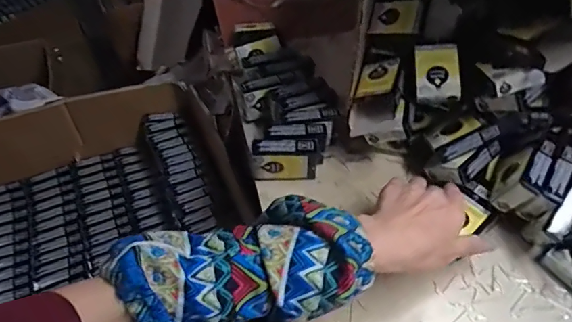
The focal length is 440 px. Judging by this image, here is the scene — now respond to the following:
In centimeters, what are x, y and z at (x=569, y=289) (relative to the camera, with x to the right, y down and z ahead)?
(27.6, 12.5, 43.0)

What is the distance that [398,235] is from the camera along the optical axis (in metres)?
0.374

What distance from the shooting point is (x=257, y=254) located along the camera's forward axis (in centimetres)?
33.8

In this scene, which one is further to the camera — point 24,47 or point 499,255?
point 24,47

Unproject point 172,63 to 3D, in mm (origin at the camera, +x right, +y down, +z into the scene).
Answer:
(-312, -266, 1210)

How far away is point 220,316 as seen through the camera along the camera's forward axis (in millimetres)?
323

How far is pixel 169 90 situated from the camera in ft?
2.411

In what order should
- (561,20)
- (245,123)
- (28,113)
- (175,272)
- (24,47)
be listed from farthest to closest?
(24,47) > (28,113) > (245,123) > (561,20) > (175,272)

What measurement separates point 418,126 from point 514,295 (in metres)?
0.211

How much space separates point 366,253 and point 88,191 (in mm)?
549

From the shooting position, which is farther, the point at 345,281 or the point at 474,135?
the point at 474,135

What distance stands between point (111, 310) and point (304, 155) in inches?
10.12

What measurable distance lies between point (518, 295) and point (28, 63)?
1.116m

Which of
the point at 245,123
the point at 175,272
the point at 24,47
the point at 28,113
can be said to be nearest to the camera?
the point at 175,272

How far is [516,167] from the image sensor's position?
0.450 meters

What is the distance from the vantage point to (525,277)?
1.453ft

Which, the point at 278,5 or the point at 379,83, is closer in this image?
the point at 379,83

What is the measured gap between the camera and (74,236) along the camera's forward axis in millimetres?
687

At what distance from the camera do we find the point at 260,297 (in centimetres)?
33.5

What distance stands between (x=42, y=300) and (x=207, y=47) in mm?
789

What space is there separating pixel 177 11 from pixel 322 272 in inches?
35.62

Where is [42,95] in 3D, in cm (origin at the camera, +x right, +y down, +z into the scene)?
(-49.3, -13.2, 89.4)

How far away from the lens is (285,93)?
542 mm
